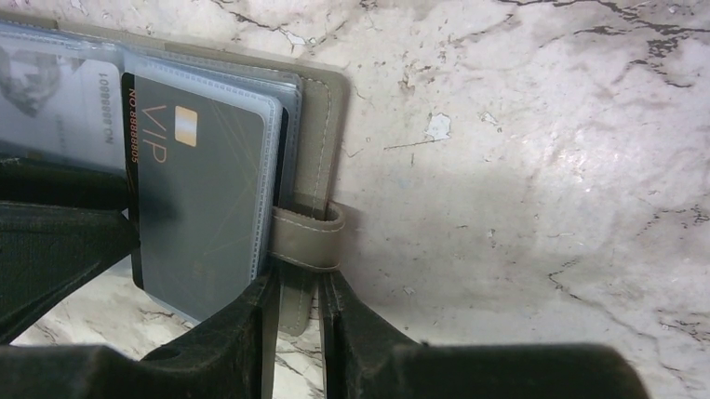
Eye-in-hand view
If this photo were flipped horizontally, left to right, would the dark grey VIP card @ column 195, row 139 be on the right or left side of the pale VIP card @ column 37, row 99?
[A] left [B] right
[A] left
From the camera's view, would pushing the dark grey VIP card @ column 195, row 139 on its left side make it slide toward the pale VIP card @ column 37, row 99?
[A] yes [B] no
[B] no
